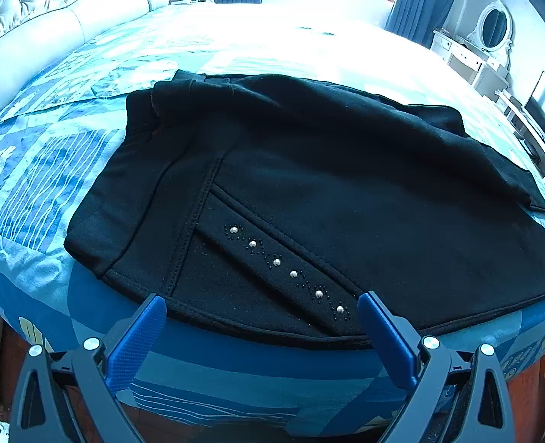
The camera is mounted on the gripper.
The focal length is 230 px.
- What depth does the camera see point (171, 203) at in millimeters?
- The depth is 144 mm.
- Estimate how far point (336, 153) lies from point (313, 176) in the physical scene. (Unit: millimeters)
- About 36 mm apart.
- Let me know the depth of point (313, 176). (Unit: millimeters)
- That's 168 mm.
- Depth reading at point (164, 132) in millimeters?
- The depth is 176 mm.
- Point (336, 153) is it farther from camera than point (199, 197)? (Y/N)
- Y
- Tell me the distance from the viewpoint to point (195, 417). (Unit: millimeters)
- About 143 mm from the camera.
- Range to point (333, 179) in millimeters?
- Roughly 169 mm.
